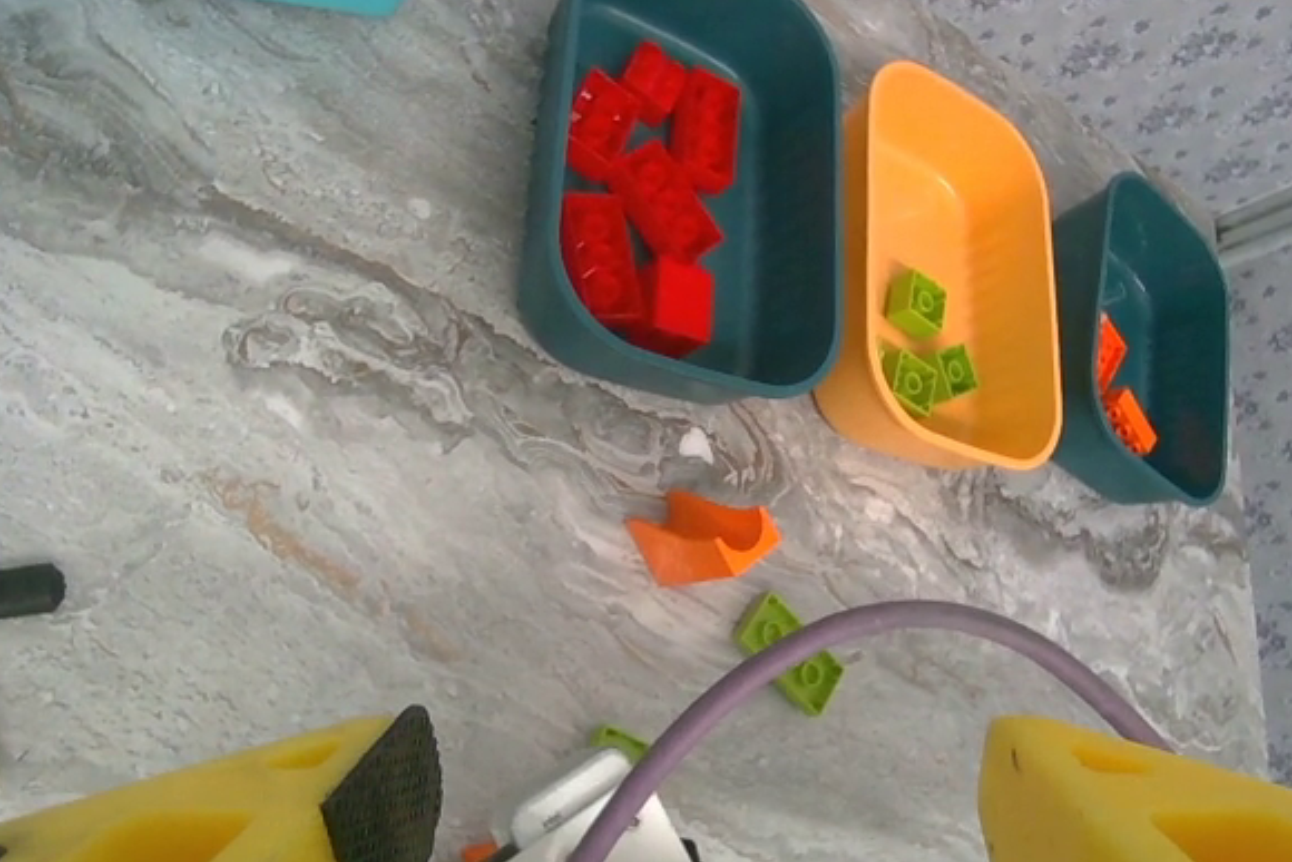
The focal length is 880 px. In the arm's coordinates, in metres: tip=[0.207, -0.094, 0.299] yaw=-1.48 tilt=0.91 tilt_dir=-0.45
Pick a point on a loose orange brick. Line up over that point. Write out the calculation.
Loose orange brick: pixel (702, 540)
Where the gripper would land: (276, 713)
Offset right in the picture ≈ 0.162 m
Offset up in the picture ≈ 0.076 m
Picture right, in the arm's axes = (cos(yaw), sin(yaw)) = (cos(-1.48), sin(-1.48)) = (0.091, -0.996)
Picture up, in the arm's axes = (-sin(yaw), cos(yaw)) = (0.996, 0.091)
Move = offset right × picture right + offset up × picture up = 0.162 × (0.091, -0.996) + 0.076 × (0.996, 0.091) = (0.090, -0.154) m
New position = tip + move = (0.207, -0.094) + (0.090, -0.154) = (0.297, -0.248) m
Length of the move = √(0.090² + (-0.154)²) = 0.178 m
Lined up before the move (within 0.02 m)? 0.178 ≥ 0.02, so no
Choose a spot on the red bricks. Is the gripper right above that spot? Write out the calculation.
Red bricks: pixel (647, 190)
Where the gripper would land: (276, 713)
Offset right in the picture ≈ 0.140 m
Offset up in the picture ≈ 0.259 m
Picture right, in the arm's axes = (cos(yaw), sin(yaw)) = (cos(-1.48), sin(-1.48)) = (0.091, -0.996)
Picture up, in the arm's axes = (-sin(yaw), cos(yaw)) = (0.996, 0.091)
Move = offset right × picture right + offset up × picture up = 0.140 × (0.091, -0.996) + 0.259 × (0.996, 0.091) = (0.271, -0.116) m
New position = tip + move = (0.207, -0.094) + (0.271, -0.116) = (0.478, -0.210) m
Length of the move = √(0.271² + (-0.116)²) = 0.295 m
Lined up (within 0.02 m)? 0.295 ≥ 0.02, so no
